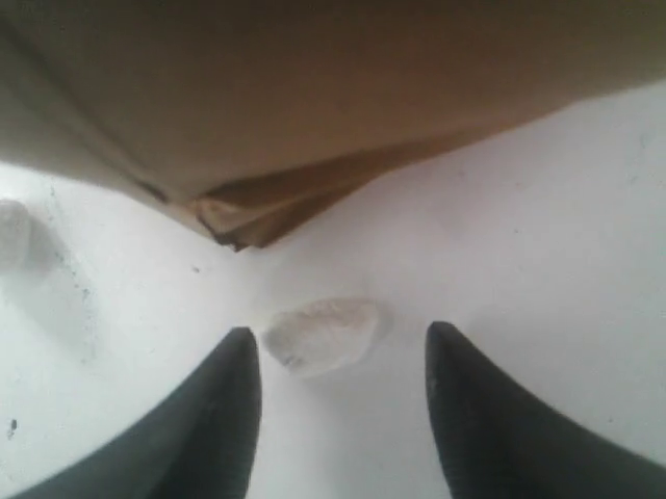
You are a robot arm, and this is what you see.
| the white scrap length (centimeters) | 3.4 |
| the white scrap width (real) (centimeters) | 1.9 |
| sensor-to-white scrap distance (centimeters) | 13.8 |
